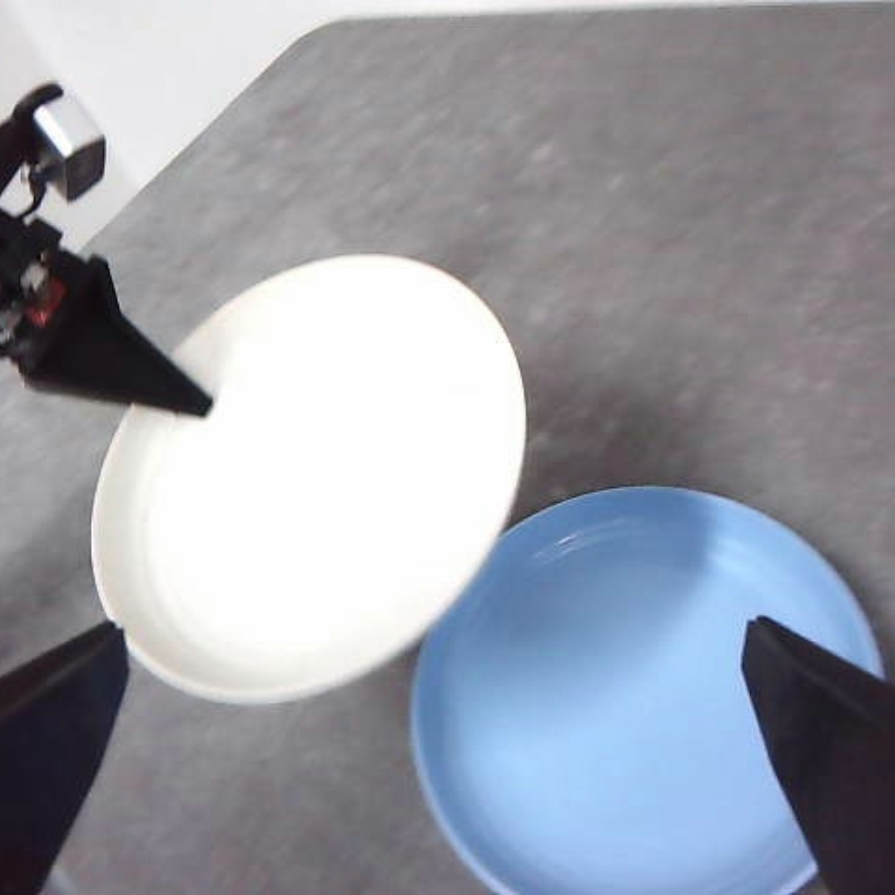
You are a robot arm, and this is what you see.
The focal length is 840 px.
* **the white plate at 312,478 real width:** 0.194 m
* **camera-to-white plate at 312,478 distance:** 0.366 m
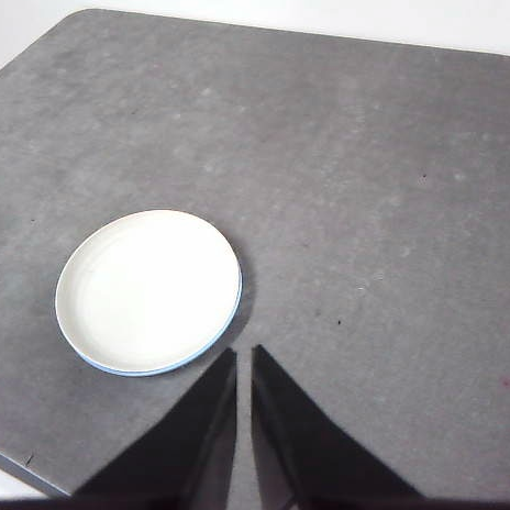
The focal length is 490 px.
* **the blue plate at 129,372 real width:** 0.202 m
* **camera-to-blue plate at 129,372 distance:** 0.489 m
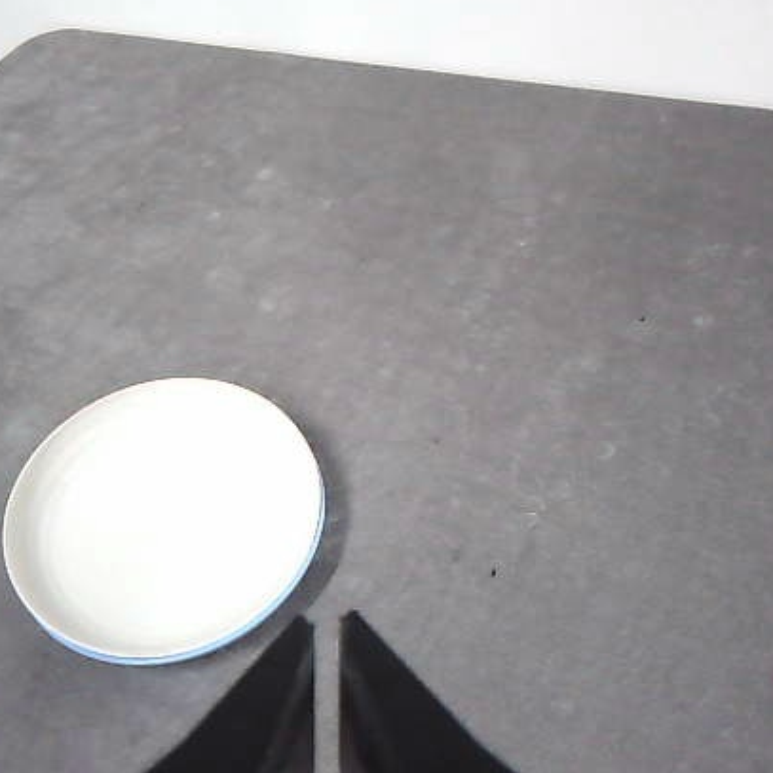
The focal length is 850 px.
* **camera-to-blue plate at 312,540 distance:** 0.526 m
